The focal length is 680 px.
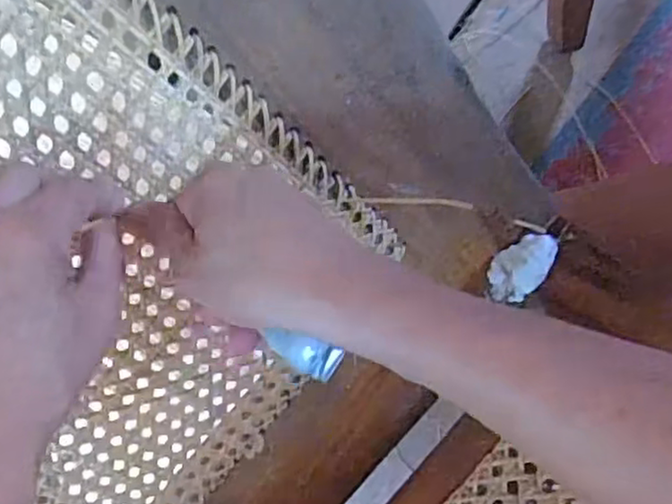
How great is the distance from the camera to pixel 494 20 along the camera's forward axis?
0.837 m

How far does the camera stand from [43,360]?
26.0cm

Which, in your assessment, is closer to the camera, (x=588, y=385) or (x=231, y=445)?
(x=588, y=385)

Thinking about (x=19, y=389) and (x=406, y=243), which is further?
(x=406, y=243)

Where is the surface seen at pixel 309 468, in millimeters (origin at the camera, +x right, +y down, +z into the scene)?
(-19, 154, 485)

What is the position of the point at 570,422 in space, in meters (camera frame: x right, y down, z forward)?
(0.081, 0.059, 0.239)

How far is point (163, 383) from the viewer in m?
0.400

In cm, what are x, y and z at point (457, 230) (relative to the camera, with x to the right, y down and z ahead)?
(8.2, -1.5, 46.2)

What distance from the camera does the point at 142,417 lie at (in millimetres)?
402

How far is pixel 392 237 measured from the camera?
1.432 ft

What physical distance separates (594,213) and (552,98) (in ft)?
1.079

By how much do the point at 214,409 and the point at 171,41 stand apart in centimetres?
22.1

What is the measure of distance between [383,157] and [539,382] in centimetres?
20.1

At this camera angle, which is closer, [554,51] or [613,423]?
[613,423]

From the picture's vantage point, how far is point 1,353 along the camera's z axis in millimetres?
251

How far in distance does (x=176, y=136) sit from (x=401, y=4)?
0.473ft

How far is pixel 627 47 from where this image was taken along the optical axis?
819 millimetres

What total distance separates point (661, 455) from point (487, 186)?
10.04 inches

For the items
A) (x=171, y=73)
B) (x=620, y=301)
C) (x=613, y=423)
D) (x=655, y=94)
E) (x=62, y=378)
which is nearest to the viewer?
(x=613, y=423)

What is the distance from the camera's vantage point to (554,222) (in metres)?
0.502

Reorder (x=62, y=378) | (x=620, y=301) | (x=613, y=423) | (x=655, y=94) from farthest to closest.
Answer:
1. (x=655, y=94)
2. (x=620, y=301)
3. (x=62, y=378)
4. (x=613, y=423)

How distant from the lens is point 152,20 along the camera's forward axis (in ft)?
1.051

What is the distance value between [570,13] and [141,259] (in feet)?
1.892
